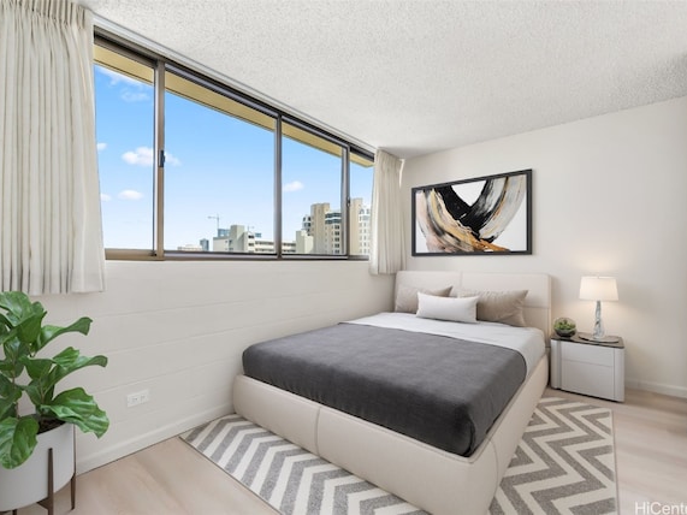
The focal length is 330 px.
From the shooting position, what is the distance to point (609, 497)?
160 centimetres

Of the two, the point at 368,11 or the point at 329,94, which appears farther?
the point at 329,94

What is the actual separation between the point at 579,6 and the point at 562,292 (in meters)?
2.44

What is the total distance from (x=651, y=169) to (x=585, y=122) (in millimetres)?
712

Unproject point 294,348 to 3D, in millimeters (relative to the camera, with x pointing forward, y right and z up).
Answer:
(2374, -347, -643)

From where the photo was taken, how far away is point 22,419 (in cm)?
132

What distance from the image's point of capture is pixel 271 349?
2406mm

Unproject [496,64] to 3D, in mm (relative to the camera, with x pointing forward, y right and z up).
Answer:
(2308, 1066, 1345)

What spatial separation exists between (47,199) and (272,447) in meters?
1.86

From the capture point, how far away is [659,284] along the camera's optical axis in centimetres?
280

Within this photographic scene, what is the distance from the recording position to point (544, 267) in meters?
3.39

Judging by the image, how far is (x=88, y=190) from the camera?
188 centimetres

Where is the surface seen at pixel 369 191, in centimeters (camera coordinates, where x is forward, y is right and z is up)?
(420, 34, 83)

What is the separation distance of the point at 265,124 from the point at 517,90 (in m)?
2.16

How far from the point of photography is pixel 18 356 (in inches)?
56.1

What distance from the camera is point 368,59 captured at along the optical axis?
229 centimetres

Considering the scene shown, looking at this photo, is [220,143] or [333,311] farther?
[333,311]

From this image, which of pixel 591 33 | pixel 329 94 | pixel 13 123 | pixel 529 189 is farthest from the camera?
pixel 529 189

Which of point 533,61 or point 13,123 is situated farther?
point 533,61

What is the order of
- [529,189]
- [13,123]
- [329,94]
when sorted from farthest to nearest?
1. [529,189]
2. [329,94]
3. [13,123]

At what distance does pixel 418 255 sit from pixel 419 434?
9.50 ft

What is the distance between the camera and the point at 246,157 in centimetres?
297

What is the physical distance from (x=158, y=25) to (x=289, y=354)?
218 centimetres
